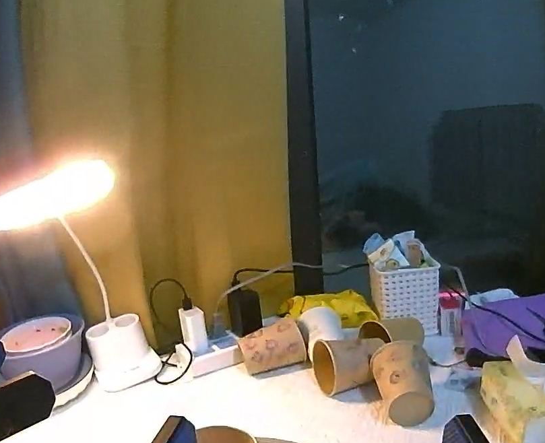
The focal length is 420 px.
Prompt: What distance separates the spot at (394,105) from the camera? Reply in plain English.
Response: The spot at (394,105) is at a depth of 84 centimeters.

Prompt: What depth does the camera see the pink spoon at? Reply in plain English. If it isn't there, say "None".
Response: None

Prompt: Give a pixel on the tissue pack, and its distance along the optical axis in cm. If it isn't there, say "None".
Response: (523,403), 33 centimeters

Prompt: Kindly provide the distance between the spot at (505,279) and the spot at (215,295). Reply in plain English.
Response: A string stretched from the spot at (505,279) to the spot at (215,295) would measure 83 centimeters.

